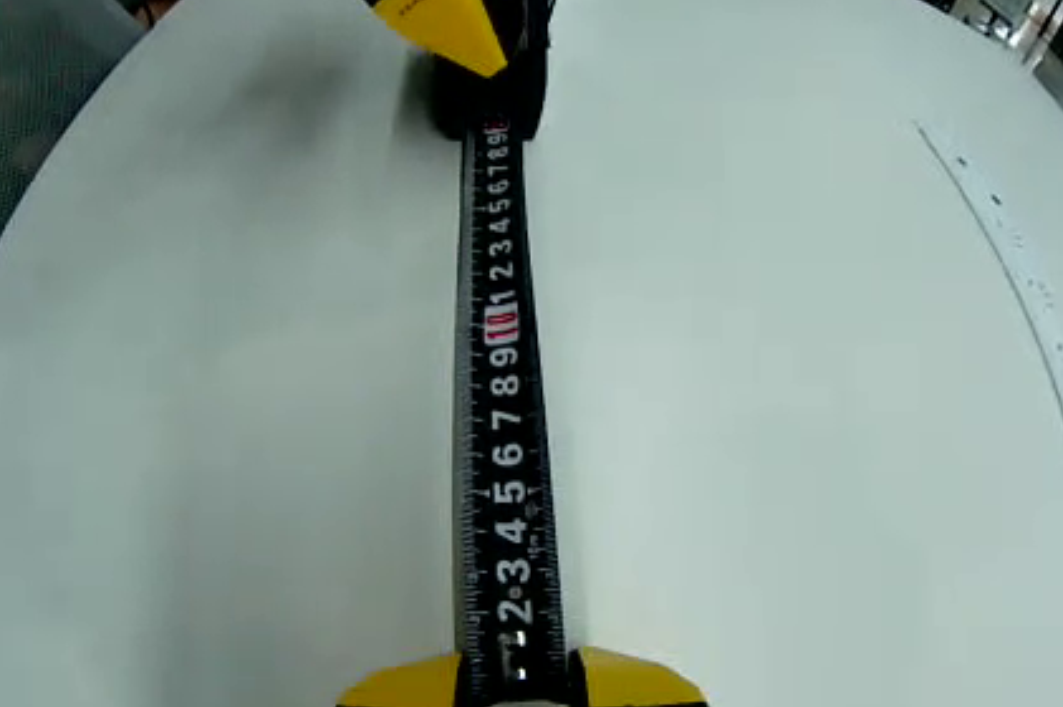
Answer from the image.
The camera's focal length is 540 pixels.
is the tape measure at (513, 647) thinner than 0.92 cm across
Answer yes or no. no
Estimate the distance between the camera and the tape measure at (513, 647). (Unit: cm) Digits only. 11.4
